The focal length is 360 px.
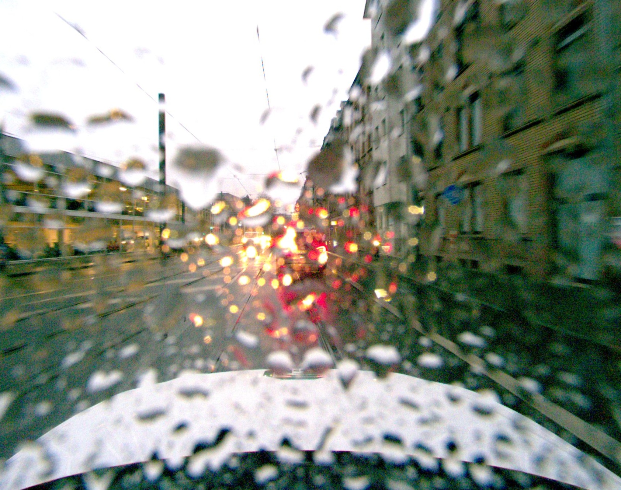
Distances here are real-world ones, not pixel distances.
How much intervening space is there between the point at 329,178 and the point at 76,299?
47.0m

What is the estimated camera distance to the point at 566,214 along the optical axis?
33.2 feet

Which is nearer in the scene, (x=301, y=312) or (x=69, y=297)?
(x=69, y=297)

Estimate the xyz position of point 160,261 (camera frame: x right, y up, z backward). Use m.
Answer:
(-11.78, -1.28, -27.13)

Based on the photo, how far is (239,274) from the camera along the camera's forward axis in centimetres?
1382

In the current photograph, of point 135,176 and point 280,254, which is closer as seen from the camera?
point 280,254

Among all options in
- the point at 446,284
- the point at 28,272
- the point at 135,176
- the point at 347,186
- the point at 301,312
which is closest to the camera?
the point at 446,284

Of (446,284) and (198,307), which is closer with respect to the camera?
(198,307)

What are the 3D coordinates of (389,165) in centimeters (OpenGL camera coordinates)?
(473, 481, -2215)

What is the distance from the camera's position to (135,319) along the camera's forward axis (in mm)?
6323

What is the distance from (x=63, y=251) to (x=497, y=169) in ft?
81.1

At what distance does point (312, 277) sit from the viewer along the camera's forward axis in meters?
12.0

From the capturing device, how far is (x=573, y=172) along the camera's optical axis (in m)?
9.75

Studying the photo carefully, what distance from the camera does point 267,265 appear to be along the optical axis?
1196 cm

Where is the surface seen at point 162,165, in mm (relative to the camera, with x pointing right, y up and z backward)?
(-11669, 6098, -26994)

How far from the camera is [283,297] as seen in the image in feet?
38.9

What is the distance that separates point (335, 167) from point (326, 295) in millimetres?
36810

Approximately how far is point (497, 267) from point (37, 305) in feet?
43.7

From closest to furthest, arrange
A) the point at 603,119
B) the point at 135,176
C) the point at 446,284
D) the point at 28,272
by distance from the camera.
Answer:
the point at 603,119, the point at 446,284, the point at 28,272, the point at 135,176

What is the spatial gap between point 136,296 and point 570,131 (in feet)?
38.1

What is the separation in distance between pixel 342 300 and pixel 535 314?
19.7ft

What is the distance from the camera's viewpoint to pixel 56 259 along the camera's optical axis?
21.8 metres

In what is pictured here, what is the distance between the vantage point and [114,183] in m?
29.2
